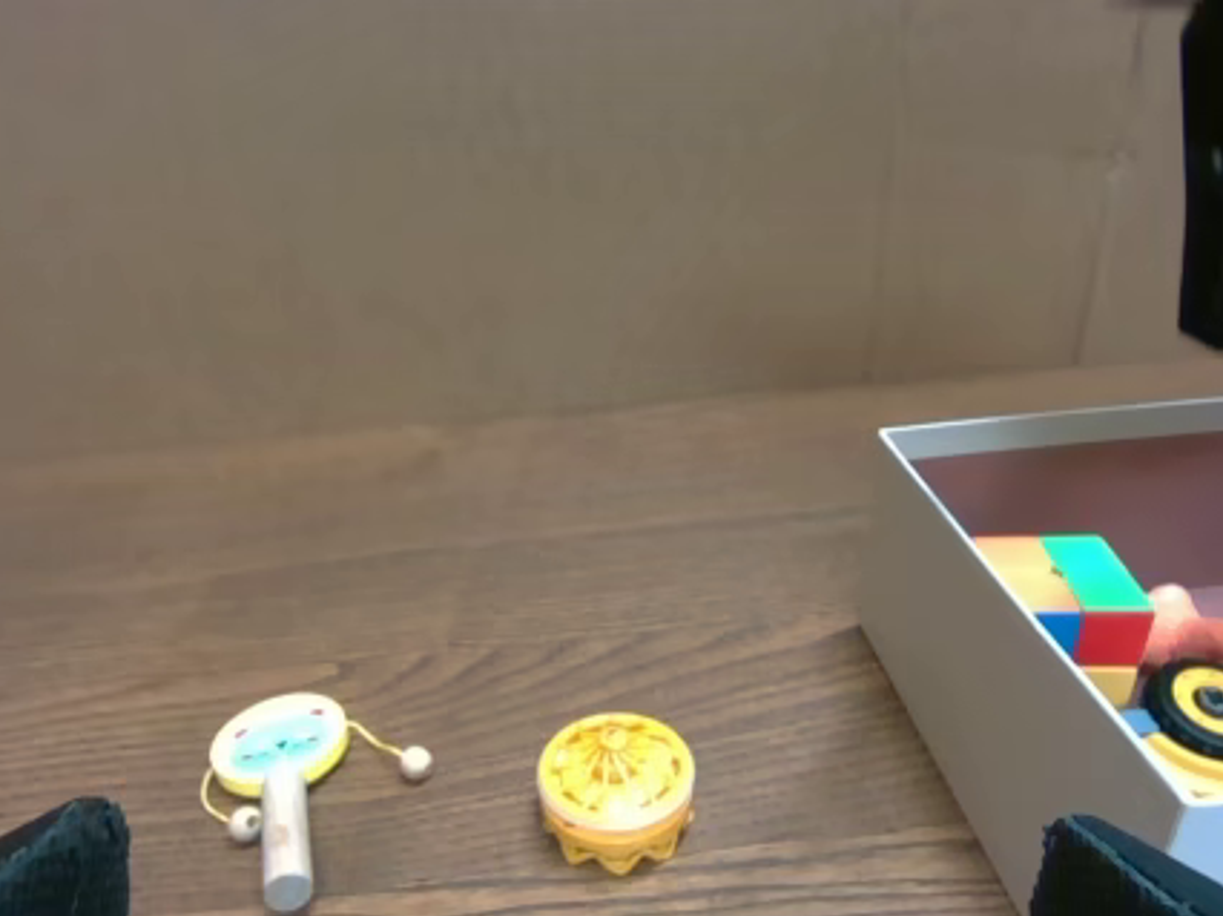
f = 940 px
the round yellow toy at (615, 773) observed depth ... 30.5 cm
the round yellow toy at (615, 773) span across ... 4.8 cm
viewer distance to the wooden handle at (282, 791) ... 31.4 cm
